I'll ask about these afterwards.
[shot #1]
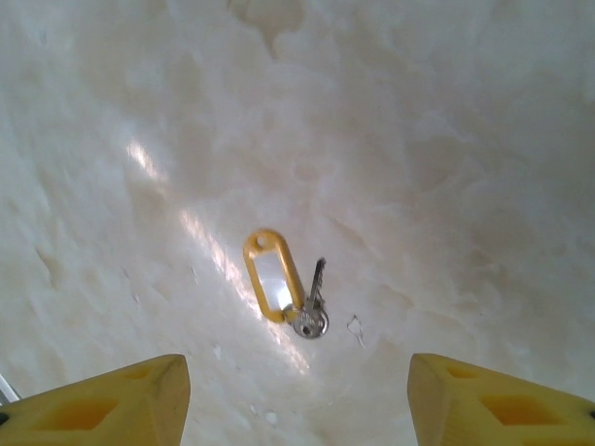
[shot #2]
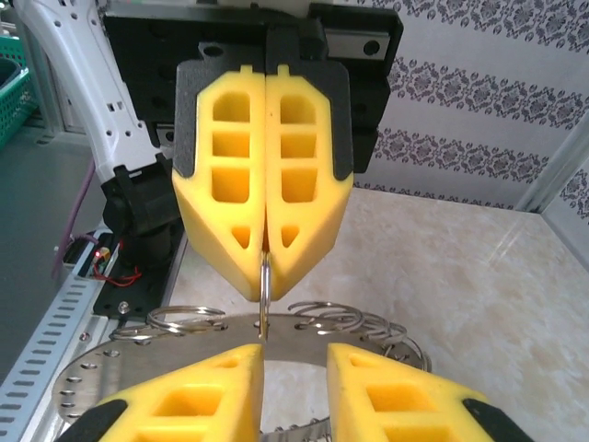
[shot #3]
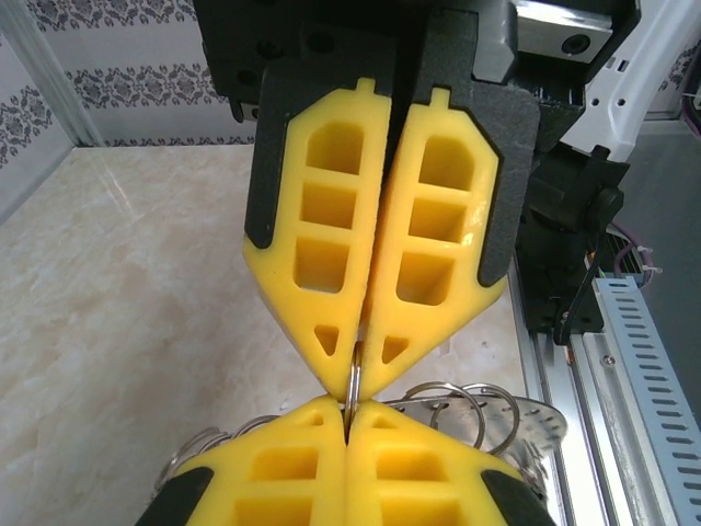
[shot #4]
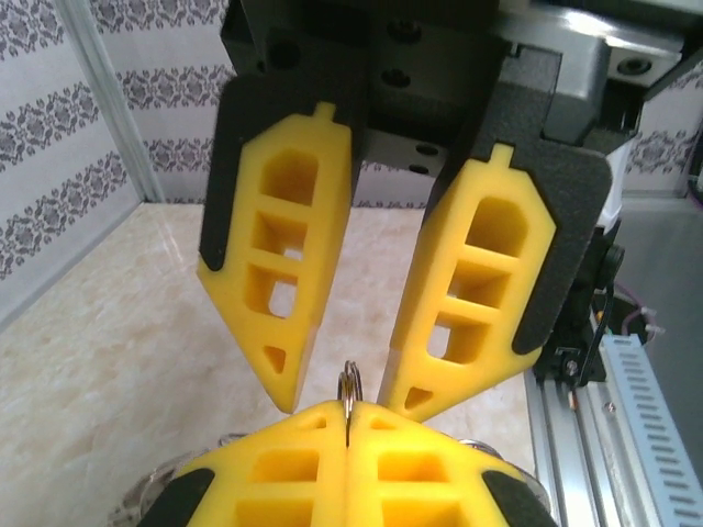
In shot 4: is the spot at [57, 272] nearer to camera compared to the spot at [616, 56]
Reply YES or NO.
NO.
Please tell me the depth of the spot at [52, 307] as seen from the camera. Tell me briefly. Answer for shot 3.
It's roughly 50.8 cm from the lens.
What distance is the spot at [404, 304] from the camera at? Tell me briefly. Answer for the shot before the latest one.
The camera is 8.7 cm from the spot at [404, 304].
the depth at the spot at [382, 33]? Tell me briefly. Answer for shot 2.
Looks like 13.2 cm.
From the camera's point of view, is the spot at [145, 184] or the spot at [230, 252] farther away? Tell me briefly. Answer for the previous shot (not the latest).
That's the spot at [145, 184].
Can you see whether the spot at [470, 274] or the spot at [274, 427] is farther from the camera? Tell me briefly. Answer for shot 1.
I think the spot at [274, 427].
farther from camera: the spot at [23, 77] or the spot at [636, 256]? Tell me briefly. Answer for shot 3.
The spot at [23, 77] is more distant.
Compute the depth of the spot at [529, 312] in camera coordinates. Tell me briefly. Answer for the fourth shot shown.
About 8.7 cm.
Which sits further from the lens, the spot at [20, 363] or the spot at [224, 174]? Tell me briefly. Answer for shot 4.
I'd go with the spot at [20, 363].
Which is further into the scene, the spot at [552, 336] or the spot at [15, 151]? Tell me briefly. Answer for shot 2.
I'd go with the spot at [15, 151].
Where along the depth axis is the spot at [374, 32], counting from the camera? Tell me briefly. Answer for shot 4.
Around 8.4 cm.
